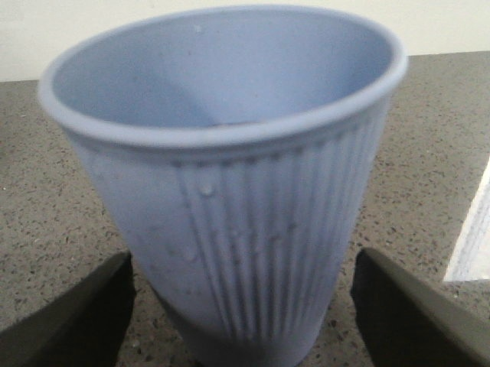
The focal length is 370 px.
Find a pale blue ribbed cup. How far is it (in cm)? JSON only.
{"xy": [239, 208], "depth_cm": 7.0}
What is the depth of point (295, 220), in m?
0.08
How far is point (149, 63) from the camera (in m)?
0.12
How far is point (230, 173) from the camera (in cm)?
6.4
